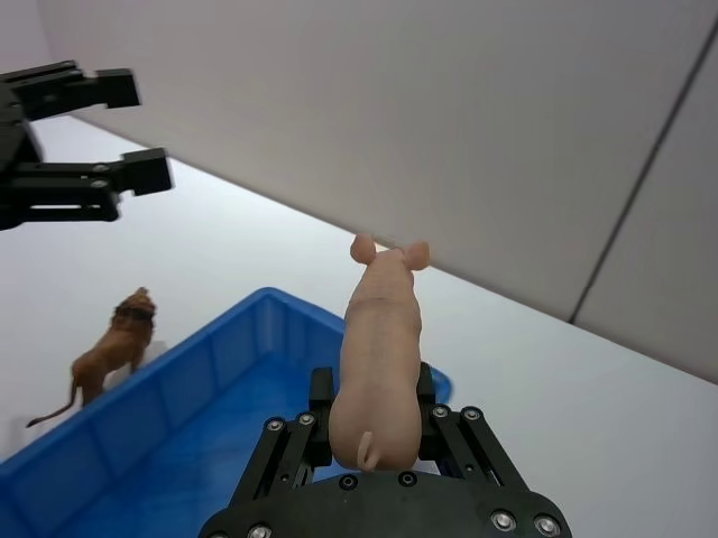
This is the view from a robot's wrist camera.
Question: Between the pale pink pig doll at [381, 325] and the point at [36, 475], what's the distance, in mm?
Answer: 227

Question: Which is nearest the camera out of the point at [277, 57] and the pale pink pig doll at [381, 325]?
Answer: pale pink pig doll at [381, 325]

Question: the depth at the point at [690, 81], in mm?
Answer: 349

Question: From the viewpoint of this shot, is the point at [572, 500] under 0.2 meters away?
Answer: Nope.

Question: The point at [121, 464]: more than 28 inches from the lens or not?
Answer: Nope.

